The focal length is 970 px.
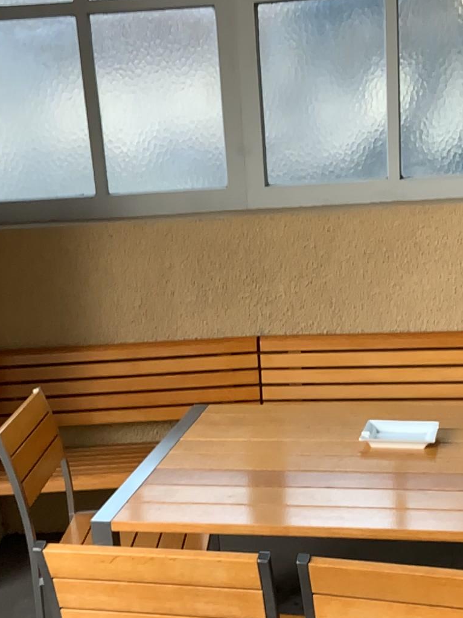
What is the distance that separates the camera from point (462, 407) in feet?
9.92

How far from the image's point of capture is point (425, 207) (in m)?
3.54

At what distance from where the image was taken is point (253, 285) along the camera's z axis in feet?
12.1

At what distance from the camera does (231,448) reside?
8.56 feet

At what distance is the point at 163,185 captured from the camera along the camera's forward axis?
3829 millimetres

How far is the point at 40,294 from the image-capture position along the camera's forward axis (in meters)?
3.74

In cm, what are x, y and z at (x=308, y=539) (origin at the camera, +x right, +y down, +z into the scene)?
(16, 48, 201)

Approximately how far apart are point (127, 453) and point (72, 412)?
0.94 ft

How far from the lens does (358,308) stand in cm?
363

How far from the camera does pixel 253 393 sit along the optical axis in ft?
12.0

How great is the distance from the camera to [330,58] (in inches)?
144

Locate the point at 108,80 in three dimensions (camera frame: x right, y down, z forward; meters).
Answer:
(-0.46, -0.86, 3.76)

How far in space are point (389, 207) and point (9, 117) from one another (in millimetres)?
1494

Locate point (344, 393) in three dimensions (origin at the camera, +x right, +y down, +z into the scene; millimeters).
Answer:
(420, 315, 3573)
